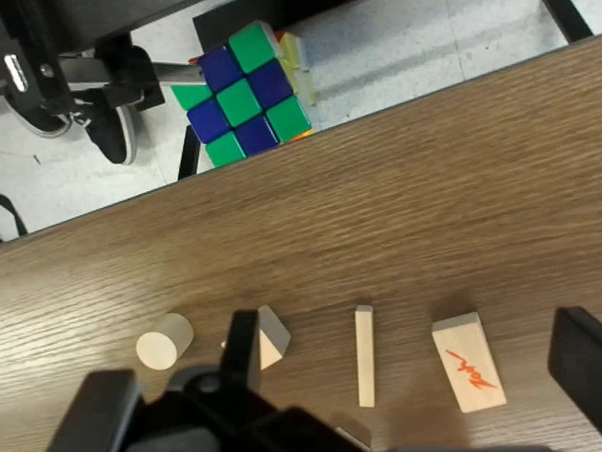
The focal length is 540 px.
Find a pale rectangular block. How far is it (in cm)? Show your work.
Location: (458, 334)
Edges: (453, 318), (483, 409)
Size in the image = √((483 − 453)² + (409 − 318)²) = 96 px
Actual size ≈ 6.2 cm
Depth = focal length × actual size / size in the image = 540 × 6.2 / 96 = 34.9 cm
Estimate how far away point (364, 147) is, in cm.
31.6
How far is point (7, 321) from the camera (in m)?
0.415
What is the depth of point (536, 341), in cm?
33.4
